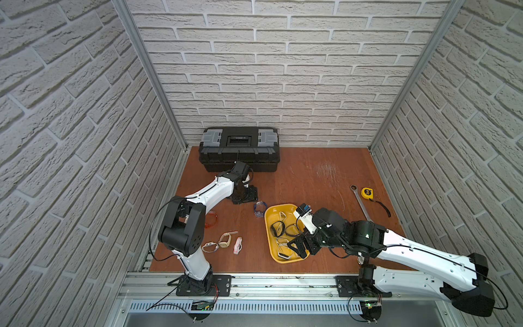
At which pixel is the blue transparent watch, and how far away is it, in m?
(260, 206), 0.971 m
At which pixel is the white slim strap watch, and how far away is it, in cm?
(283, 217), 91.1 cm
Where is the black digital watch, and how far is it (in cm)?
(277, 228), 88.6 cm
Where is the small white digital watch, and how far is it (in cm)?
(210, 243), 83.3 cm
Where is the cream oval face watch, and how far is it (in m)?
(280, 255), 0.814 m
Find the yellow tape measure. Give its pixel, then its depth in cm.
(367, 193), 99.6 cm
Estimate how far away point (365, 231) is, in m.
0.499
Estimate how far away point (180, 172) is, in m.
1.128
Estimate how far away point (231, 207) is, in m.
0.968
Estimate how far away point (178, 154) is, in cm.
121.3
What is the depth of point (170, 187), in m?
1.097
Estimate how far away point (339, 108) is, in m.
1.078
